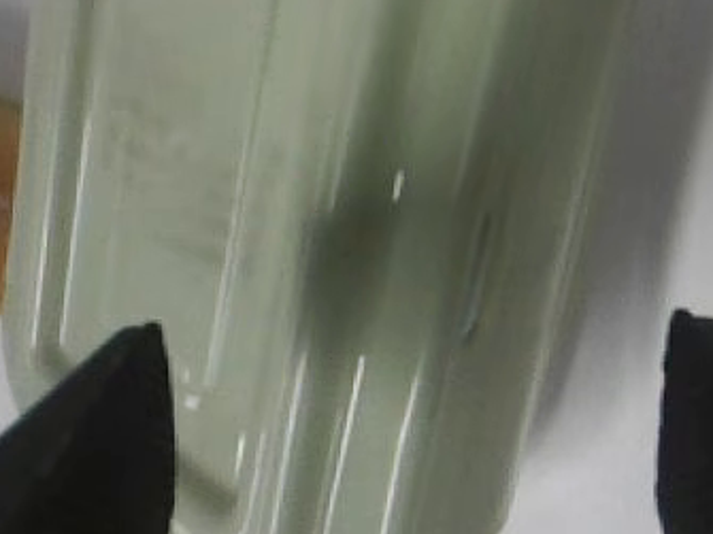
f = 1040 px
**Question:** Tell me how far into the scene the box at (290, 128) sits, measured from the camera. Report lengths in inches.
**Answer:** 6.0

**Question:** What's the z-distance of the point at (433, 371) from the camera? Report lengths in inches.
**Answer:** 6.1

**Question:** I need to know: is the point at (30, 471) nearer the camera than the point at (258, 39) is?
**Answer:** Yes.

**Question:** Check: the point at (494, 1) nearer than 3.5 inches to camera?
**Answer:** No.

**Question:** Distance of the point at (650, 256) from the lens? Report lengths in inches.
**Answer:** 7.1

